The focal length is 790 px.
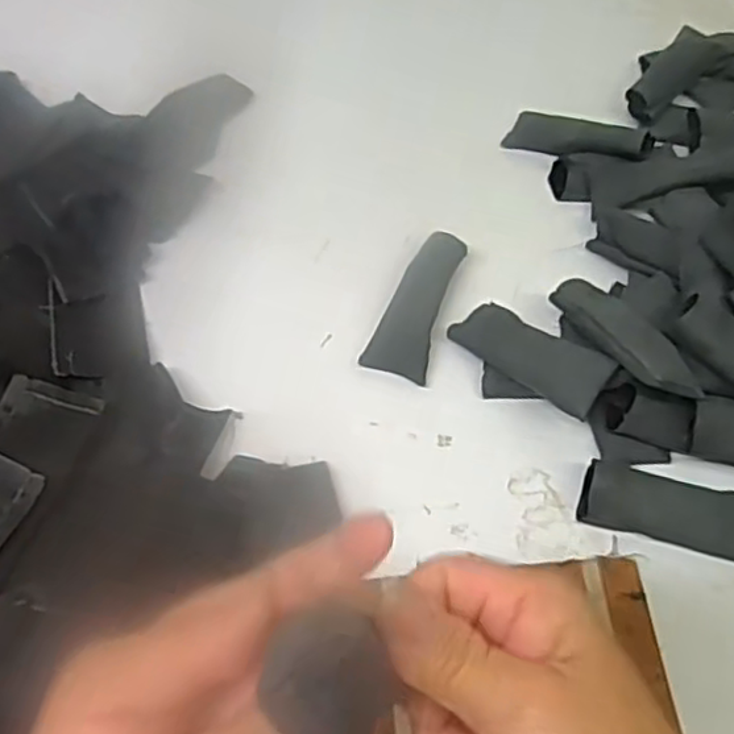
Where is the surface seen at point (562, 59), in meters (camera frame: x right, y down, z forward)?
(0.174, -0.275, 0.697)

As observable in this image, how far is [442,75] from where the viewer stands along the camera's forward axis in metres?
0.68

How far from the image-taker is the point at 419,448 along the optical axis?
0.48 m

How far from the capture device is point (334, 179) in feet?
1.97

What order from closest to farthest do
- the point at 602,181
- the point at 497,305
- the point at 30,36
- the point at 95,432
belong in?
the point at 95,432 < the point at 497,305 < the point at 602,181 < the point at 30,36

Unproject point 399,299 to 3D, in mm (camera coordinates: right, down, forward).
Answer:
(22, -44, 515)

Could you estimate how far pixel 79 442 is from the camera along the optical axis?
0.44 metres

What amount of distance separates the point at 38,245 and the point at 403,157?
27.7cm

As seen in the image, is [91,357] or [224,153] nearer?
[91,357]

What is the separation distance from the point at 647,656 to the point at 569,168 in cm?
33.9

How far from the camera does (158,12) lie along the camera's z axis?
69.6 cm

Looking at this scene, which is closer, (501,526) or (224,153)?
(501,526)

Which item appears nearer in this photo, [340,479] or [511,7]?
[340,479]

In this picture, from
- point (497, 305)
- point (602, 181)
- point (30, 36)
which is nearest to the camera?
point (497, 305)

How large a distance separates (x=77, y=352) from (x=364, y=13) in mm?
425

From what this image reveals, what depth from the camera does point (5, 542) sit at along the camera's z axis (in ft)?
1.31

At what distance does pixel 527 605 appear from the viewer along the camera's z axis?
0.23 metres

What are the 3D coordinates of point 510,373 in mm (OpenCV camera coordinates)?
(89, 4, 486)

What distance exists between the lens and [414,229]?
22.64 inches

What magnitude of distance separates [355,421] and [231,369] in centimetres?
8.6

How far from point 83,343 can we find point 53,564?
15.0 cm

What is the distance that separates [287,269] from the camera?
549 mm

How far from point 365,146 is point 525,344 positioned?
0.767ft
